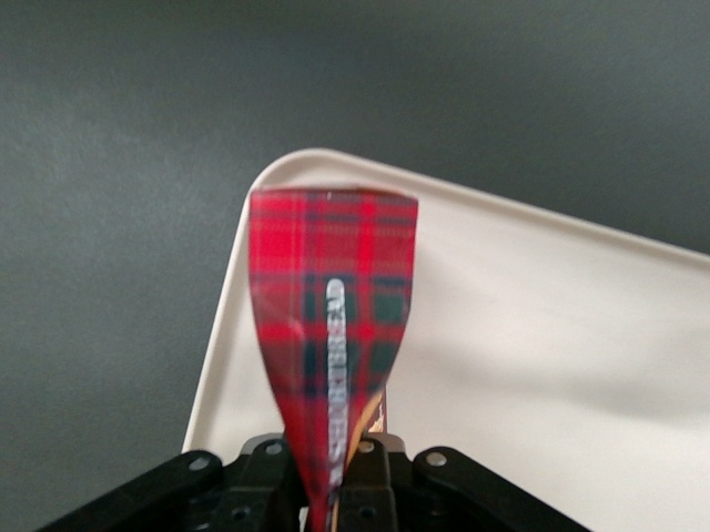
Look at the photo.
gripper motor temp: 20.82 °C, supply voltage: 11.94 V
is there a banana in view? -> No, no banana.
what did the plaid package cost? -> Can't tell from the photo, there's no price visible on it.
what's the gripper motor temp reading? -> The gripper motor temp reads 20.82 °C.
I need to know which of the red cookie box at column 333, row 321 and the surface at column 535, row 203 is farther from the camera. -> surface at column 535, row 203
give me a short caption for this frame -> Gripper with red tartan package over a tray
